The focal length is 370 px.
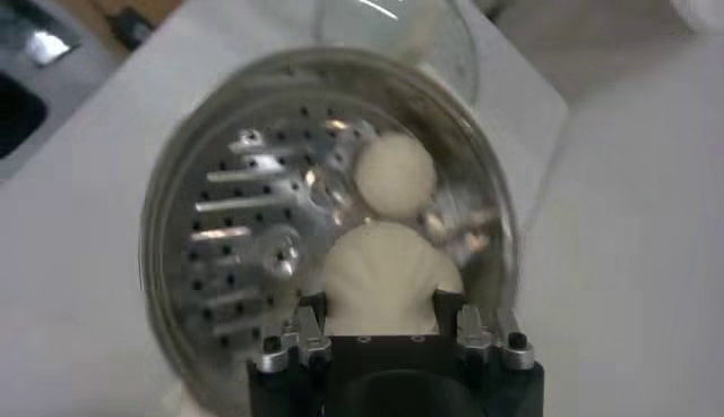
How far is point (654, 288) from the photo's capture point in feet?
1.360

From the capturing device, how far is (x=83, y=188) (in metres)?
0.392

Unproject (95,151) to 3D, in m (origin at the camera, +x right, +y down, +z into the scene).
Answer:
(-0.293, -0.070, 0.401)

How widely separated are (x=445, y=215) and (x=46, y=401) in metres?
0.428

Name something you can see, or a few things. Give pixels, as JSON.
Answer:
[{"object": "bun", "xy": [379, 272]}]

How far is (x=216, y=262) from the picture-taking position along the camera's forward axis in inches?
11.66

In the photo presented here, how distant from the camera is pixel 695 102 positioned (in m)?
0.513

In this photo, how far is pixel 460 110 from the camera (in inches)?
12.91

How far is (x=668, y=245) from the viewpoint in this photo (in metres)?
0.431

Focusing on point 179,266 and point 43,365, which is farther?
point 43,365

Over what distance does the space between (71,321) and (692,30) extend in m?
0.942

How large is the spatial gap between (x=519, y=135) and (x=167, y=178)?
0.595 meters

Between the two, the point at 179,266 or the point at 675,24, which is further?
the point at 675,24

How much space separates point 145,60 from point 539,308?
0.602 metres

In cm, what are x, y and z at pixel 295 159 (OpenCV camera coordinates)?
(-6.2, -5.1, 33.7)

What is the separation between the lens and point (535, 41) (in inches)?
42.04

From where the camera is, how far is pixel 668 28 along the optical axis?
2.106 ft

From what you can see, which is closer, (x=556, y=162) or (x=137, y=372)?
(x=137, y=372)
